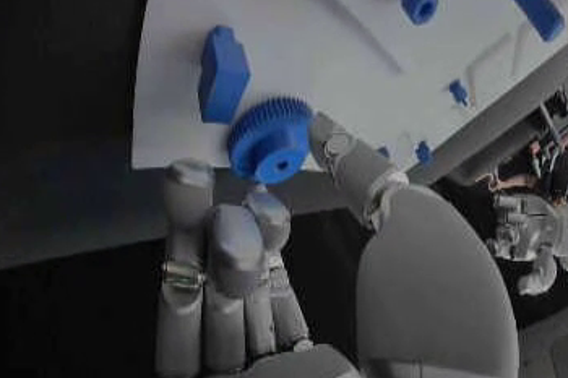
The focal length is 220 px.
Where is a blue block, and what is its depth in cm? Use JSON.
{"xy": [223, 75], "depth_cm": 6.1}
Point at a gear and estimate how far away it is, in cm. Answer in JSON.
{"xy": [266, 140], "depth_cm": 12.0}
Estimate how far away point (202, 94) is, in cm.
7.2
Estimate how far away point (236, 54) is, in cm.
6.5
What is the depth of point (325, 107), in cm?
14.1
